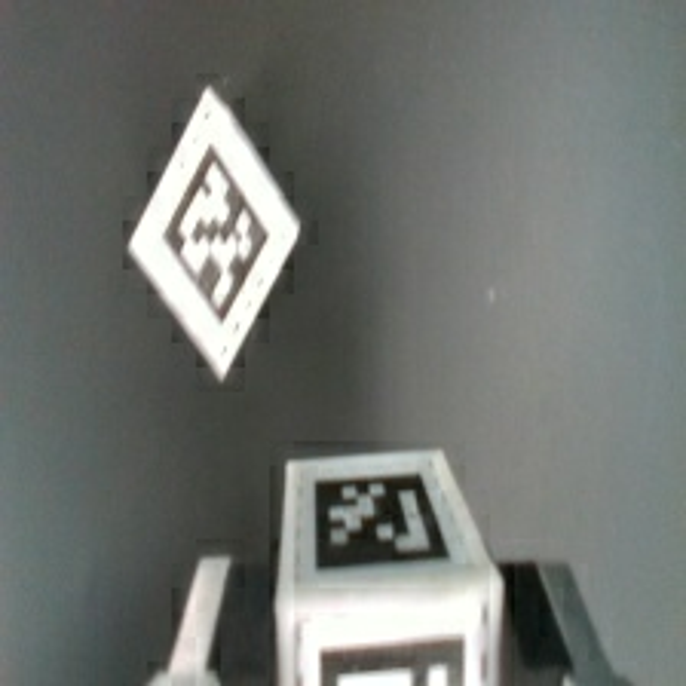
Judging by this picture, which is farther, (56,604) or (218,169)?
(56,604)

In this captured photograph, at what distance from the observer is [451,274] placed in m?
0.171

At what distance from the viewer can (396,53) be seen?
161 mm

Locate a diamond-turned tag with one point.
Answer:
(215, 234)

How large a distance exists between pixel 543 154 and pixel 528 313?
0.032 m

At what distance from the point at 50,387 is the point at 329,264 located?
95 mm

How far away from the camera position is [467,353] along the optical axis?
0.175 m

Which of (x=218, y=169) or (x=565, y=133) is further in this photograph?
(x=565, y=133)

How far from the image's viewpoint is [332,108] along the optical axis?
16.1 centimetres

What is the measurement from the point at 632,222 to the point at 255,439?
0.142 meters

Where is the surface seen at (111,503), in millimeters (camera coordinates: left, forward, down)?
(81, 167, 32)

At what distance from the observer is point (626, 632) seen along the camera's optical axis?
0.631 ft

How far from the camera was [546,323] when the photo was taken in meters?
0.177

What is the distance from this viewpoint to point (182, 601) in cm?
17.3

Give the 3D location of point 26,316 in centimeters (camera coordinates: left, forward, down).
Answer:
(10.5, 15.8, -0.4)

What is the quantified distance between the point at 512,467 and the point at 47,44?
0.177 metres

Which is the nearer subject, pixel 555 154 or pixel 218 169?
pixel 218 169

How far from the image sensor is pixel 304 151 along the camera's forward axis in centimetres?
16.2

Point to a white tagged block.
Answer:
(375,528)
